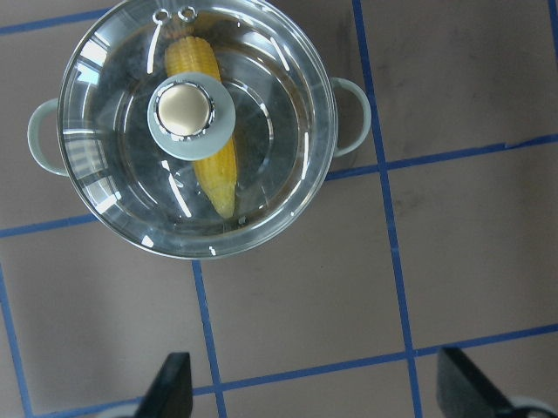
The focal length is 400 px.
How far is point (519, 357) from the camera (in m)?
0.491
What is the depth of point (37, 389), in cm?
48.6
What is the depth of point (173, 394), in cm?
12.2
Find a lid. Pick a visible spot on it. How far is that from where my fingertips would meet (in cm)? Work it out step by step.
Where the fingertips would meet: pixel (311, 357), depth ~ 16.0 cm
Lid: pixel (210, 54), depth ~ 38.5 cm
Forward = object depth - fingertip depth = 38.5 - 16.0 = 22.5 cm
Right of the fingertips ~ -8.1 cm
Down from the fingertips ~ -20.6 cm
Total distance = sqrt(forward**2 + right**2 + down**2) = sqrt(22.5**2 + (-8.1)**2 + (-20.6)**2) = 31.6 cm
